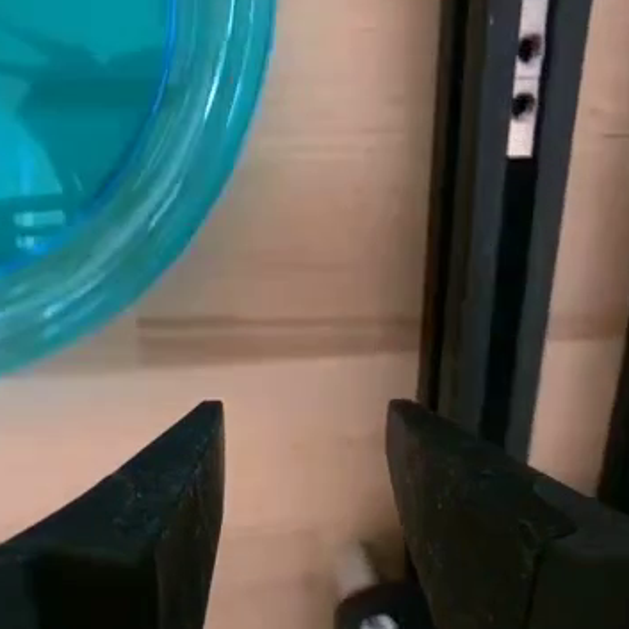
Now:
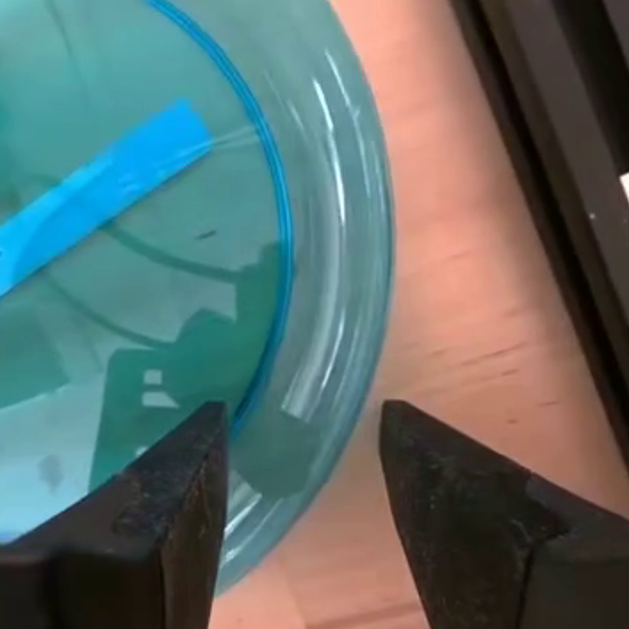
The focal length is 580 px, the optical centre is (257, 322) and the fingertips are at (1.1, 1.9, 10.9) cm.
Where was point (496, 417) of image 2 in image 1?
[344, 187]
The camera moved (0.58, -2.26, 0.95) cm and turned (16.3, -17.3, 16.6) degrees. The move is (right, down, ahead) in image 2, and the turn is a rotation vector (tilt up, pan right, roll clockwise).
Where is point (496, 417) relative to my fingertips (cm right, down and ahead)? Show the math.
In image 1: (344, 187)
Lens distortion: small
Without the rotation = (344, 187) rotated by (-16.3, 17.3, -16.6) degrees = (508, 302)
Parallax in y = 302 - 417 = -115 px
Pixels from centre = 302 - 322 = -20 px
Depth = (focal length * move down - pixels from centre * move ahead) / parallax = (580 * (-2.26) - (-20) * 0.95) / (-115) = (-1310.8 - (-19)) / (-115) = -1291.8 / (-115) = 11.2 cm
Right of the camera = (x - centre x) * depth / focal length = (496 - 257) * 11.2 / 580 = 4.6 cm
Down from the camera = (y - centre y) * depth / focal length = (417 - 322) * 11.2 / 580 = 1.8 cm
Offset = (right, down, depth) - fingertips = (4.6, 1.8, 11.2) - (1.1, 1.9, 10.9) = (3.5, -0.1, 0.3) cm
If I closed now, would that point be between the fingertips? maybe
